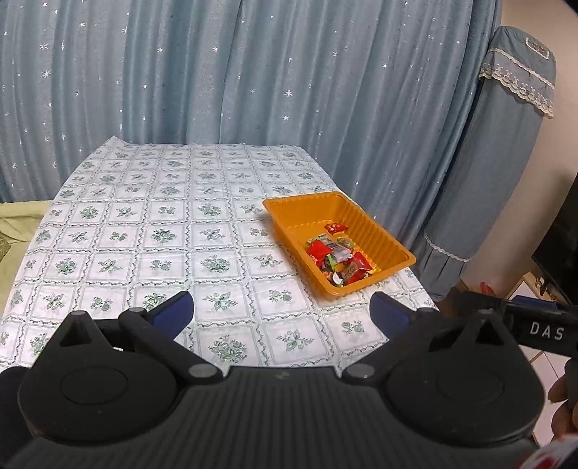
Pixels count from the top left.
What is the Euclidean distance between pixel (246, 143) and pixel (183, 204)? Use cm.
Estimated: 57 centimeters.
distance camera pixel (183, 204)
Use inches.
I'd estimate 24 inches.
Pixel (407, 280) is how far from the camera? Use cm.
Looks like 53 centimeters.
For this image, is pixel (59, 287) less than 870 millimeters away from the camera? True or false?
True.
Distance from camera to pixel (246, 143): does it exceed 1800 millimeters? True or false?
False.
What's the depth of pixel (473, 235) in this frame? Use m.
That's 1.23 meters.
